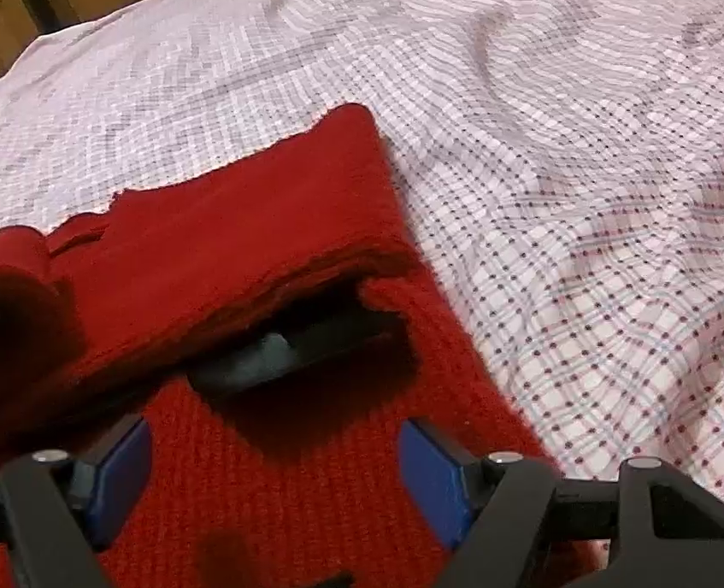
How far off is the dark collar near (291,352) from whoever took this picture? about 214 millimeters
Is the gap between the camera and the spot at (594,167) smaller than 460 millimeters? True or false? true
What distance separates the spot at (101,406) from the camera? about 230 millimeters
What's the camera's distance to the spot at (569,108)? about 318 millimeters
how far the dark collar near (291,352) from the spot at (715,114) about 217 millimeters
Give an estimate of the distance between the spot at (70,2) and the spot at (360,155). about 2949 millimeters
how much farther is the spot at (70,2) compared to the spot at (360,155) about 2273 millimeters
